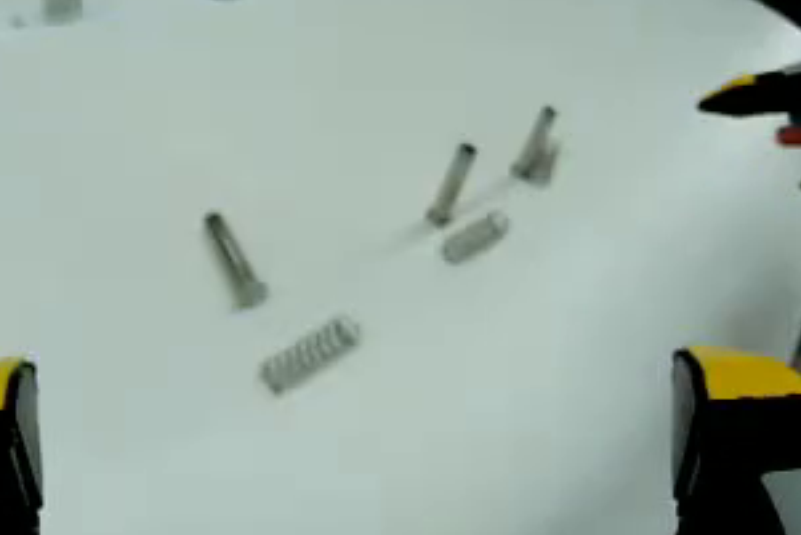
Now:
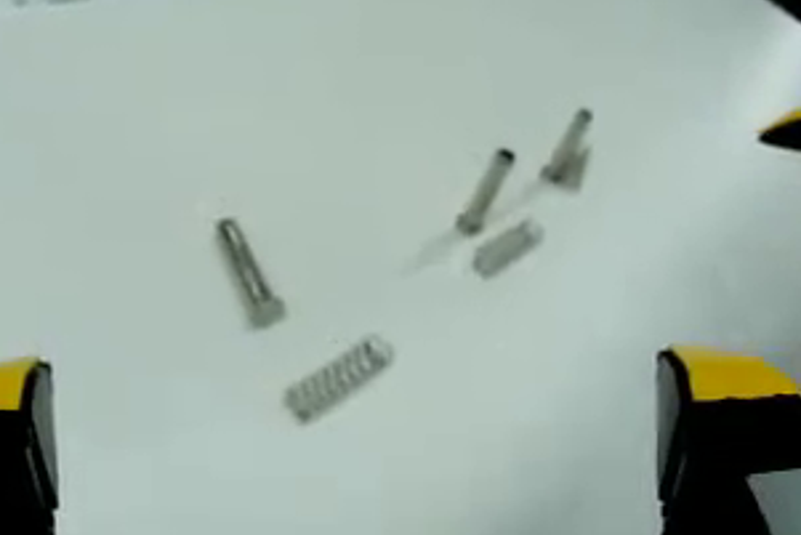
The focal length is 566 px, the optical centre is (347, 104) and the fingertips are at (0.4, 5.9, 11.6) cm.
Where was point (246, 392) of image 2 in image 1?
[227, 369]
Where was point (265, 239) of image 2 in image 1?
[249, 230]
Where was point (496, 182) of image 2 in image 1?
[460, 176]
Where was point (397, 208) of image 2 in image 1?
[373, 199]
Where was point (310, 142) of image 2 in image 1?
[290, 144]
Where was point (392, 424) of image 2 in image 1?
[363, 401]
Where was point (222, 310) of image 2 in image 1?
[208, 294]
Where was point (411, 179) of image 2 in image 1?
[384, 176]
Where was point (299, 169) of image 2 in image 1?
[279, 168]
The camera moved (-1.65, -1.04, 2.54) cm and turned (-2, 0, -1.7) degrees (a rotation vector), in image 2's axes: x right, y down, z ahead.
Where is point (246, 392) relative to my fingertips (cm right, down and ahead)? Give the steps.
In image 1: (227, 369)
Lens distortion: too large to triangulate
Depth by eye ≈ 21.6 cm
Right of the camera ≈ -4.3 cm
Down from the camera ≈ 12.3 cm
Offset = (right, down, depth) - fingertips = (-4.3, 12.3, 21.6) - (0.4, 5.9, 11.6) = (-4.7, 6.4, 10.0) cm
Would the fingertips close on that exact spot? no
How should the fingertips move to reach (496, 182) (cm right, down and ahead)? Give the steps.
In image 1: (460, 176)
Lens distortion: too large to triangulate
Depth by eye ≈ 30.3 cm
Right of the camera ≈ 8.3 cm
Down from the camera ≈ 4.3 cm
Offset = (right, down, depth) - fingertips = (8.3, 4.3, 30.3) - (0.4, 5.9, 11.6) = (7.9, -1.6, 18.7) cm
Would the fingertips close on that exact spot? no
